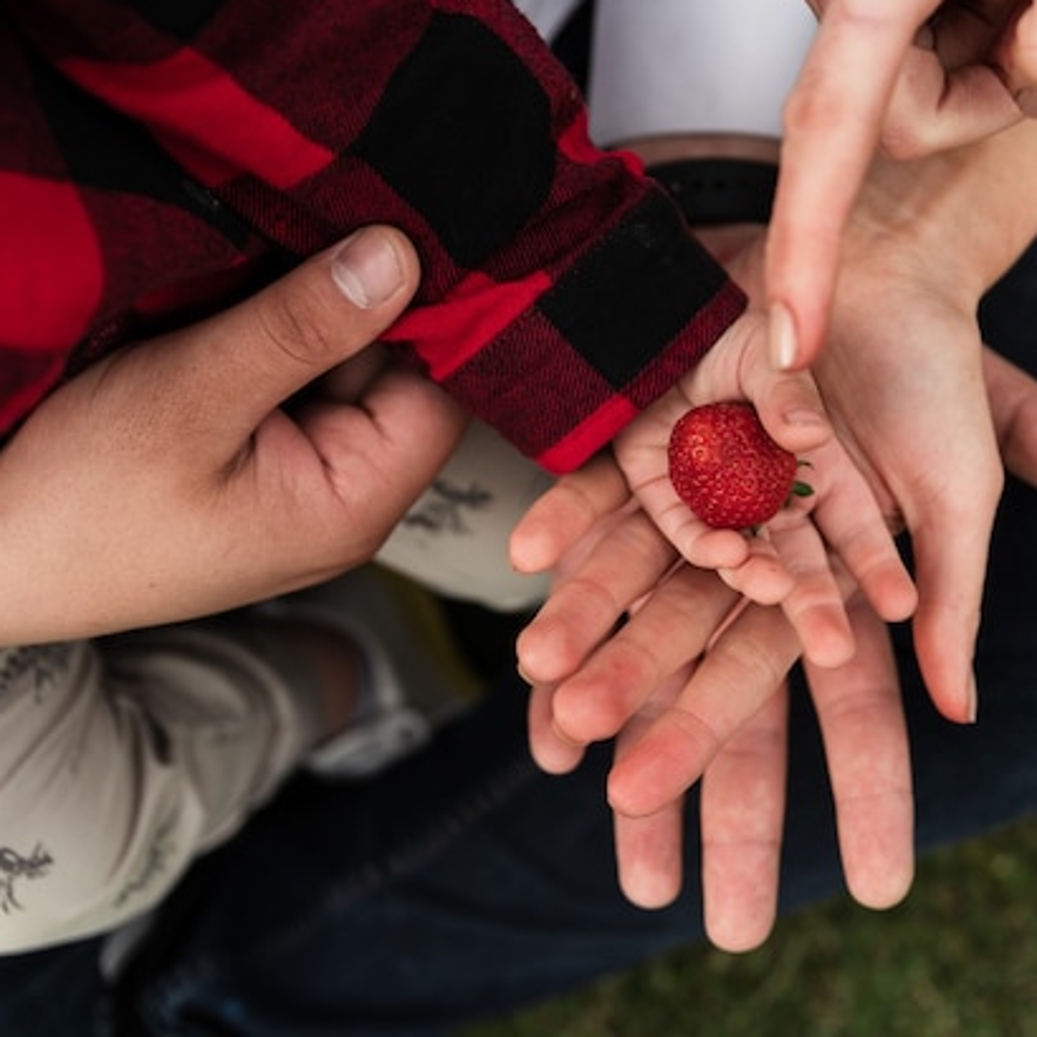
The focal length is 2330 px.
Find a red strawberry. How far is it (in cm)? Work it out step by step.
Location: (729, 466)
Edges: (679, 421), (780, 509)
Span in pixels = sqrt((780 - 679)**2 + (509 - 421)**2) = 134 px
Actual span ~ 3.1 cm
Depth = focal length * actual span / span in pixels = 2330 * 3.1 / 134 = 53.9 cm
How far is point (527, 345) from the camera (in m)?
0.56
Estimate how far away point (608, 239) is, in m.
0.55
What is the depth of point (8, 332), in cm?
48.8
